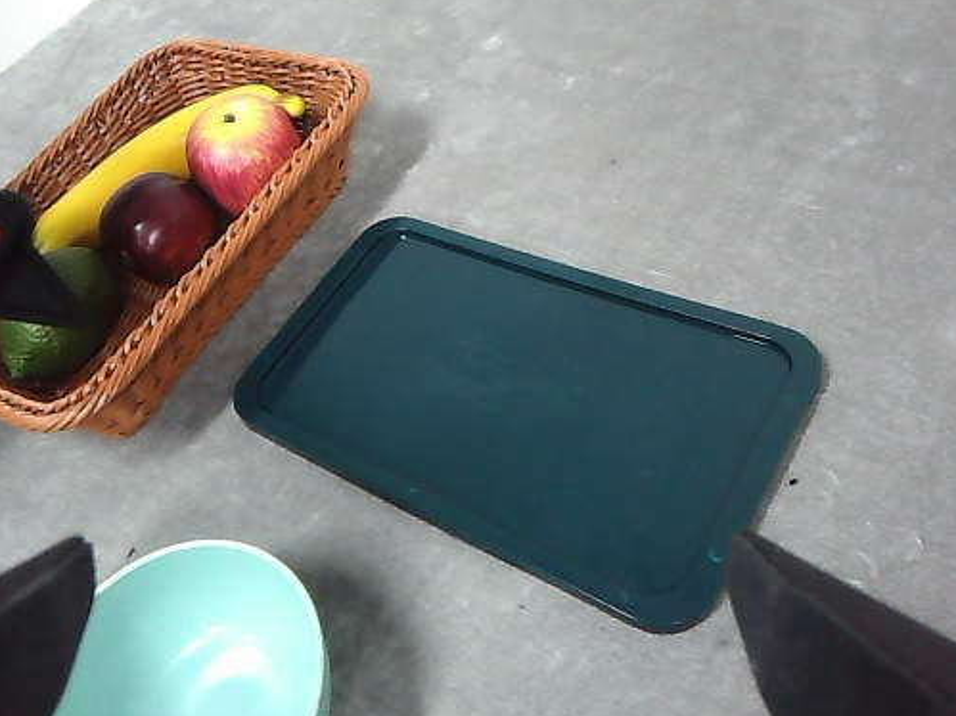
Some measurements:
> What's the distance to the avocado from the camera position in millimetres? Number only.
474
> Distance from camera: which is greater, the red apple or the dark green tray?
red apple
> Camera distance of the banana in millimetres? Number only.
548
